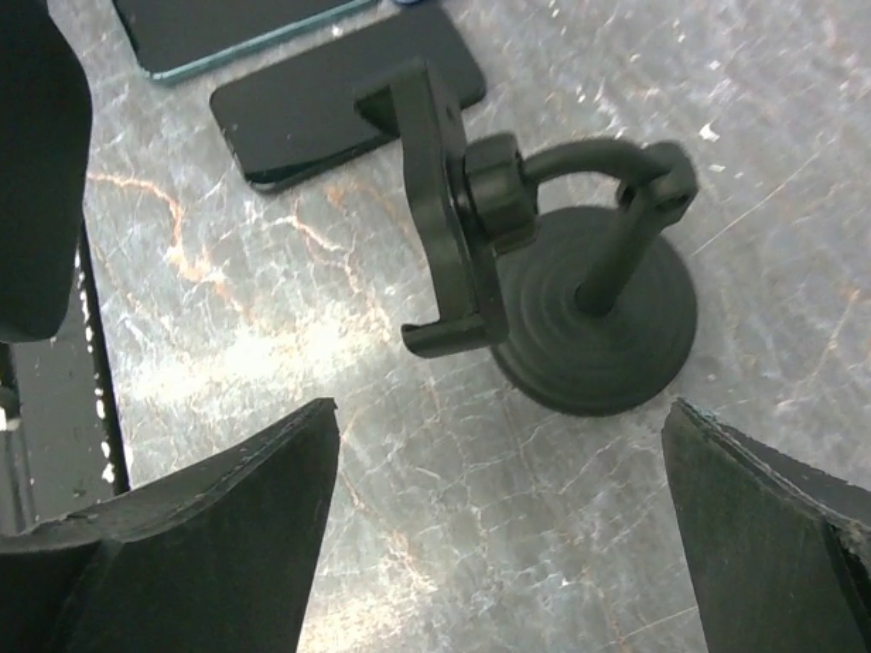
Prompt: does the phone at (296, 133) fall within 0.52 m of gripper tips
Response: yep

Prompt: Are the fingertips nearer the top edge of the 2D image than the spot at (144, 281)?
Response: nope

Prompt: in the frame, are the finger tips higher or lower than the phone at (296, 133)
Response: lower

